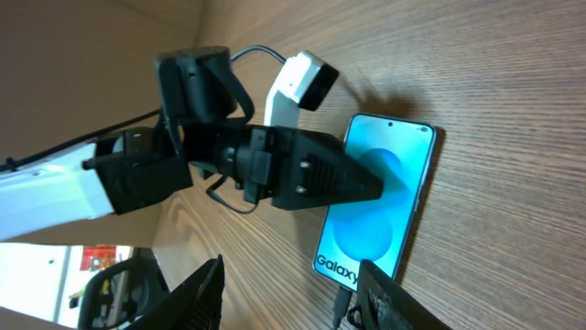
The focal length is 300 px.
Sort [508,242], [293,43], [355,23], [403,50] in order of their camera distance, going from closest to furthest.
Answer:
[508,242] → [403,50] → [355,23] → [293,43]

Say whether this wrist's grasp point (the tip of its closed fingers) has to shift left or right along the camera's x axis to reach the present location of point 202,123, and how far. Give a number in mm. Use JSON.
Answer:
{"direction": "left", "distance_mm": 83}

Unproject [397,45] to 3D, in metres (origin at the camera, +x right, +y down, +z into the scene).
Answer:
(0.098, -0.108, 0.268)

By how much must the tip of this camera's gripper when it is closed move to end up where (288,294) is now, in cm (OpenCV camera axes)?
(-0.1, 11.3, 24.2)

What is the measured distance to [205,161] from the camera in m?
0.29

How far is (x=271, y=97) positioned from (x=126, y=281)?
2004 mm

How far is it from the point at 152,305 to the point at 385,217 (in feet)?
6.41

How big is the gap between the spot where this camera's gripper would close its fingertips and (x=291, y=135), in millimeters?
152

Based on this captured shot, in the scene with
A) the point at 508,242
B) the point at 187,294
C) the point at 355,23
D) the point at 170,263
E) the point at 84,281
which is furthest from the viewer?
the point at 84,281

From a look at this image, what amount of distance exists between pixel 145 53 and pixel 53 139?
322mm

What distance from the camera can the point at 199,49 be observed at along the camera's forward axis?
0.898 feet

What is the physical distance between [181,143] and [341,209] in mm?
170

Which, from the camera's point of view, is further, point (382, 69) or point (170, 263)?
point (170, 263)

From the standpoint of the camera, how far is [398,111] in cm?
25.6

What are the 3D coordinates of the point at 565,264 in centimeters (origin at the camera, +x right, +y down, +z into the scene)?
(14.5, 5.2, 15.5)

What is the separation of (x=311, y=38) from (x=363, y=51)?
105 millimetres

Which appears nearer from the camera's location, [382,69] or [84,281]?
[382,69]

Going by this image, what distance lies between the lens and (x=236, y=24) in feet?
2.05

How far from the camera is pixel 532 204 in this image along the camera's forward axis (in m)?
0.17

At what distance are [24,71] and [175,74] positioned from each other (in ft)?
2.27

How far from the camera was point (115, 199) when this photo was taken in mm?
264

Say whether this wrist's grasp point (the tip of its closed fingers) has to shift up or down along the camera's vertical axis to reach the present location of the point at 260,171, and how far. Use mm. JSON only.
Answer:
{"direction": "up", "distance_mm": 29}

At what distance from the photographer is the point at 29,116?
0.70m

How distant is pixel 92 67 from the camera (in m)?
0.76

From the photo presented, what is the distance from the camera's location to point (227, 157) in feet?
0.90

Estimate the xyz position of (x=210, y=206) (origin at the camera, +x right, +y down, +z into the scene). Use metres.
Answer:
(-0.155, 0.082, 0.578)

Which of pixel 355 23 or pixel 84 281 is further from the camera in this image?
pixel 84 281
